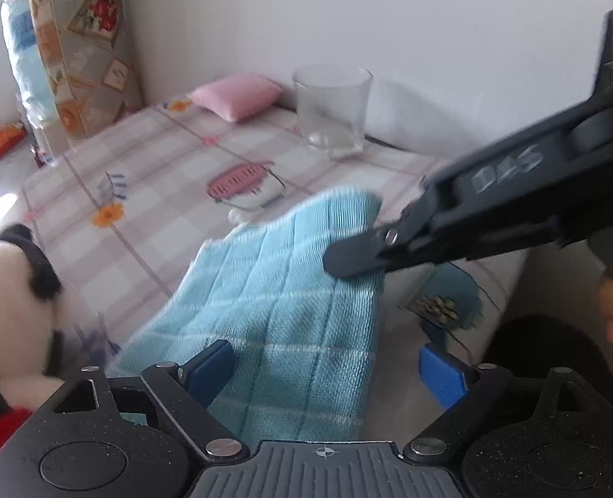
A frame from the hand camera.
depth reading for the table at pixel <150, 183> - 318 millimeters
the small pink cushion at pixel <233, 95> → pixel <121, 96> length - 407 millimeters
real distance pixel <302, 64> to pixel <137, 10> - 463 millimeters
